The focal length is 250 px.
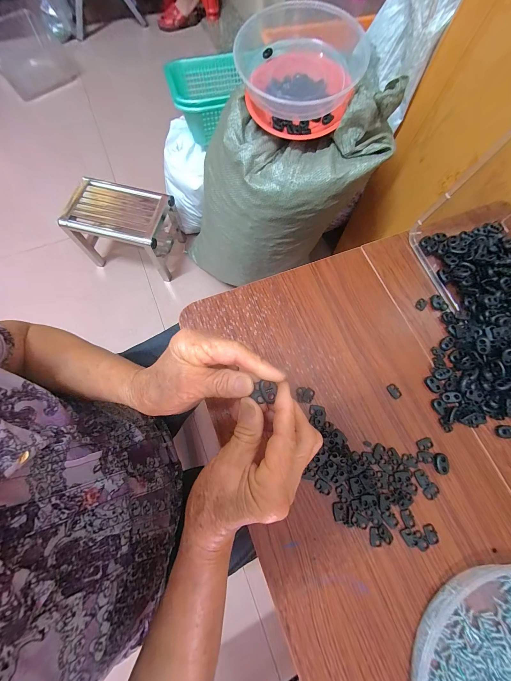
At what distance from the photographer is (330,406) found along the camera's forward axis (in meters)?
0.309

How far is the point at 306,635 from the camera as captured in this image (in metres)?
0.247

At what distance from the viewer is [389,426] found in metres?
0.305

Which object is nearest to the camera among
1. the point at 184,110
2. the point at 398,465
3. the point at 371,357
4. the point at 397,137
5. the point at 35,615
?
the point at 35,615

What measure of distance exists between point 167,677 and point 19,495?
0.572 feet

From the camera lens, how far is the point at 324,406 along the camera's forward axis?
0.308 metres

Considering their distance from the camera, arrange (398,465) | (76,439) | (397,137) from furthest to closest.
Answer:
(397,137) > (398,465) > (76,439)

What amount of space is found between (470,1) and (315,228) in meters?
0.382

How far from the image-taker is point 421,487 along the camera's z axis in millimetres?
284

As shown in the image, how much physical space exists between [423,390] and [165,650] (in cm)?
35.3

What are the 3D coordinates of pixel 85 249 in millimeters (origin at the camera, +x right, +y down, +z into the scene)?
(-584, -313, 868)

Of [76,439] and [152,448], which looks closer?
[76,439]

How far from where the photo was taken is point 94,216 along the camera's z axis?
786mm

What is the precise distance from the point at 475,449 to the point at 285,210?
0.484m

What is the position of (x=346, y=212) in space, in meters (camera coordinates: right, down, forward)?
(0.293, -0.413, 0.813)

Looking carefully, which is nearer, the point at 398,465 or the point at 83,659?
the point at 83,659

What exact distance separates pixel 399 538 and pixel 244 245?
0.597 meters

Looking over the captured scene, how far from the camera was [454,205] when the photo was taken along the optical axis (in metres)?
0.488

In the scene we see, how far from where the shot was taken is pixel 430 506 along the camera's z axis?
0.280m

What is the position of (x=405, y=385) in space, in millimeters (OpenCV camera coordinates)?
(190, 58, 320)

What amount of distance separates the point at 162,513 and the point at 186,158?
925mm

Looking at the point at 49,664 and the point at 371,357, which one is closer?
the point at 49,664

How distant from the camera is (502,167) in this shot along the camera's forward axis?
42.7 centimetres
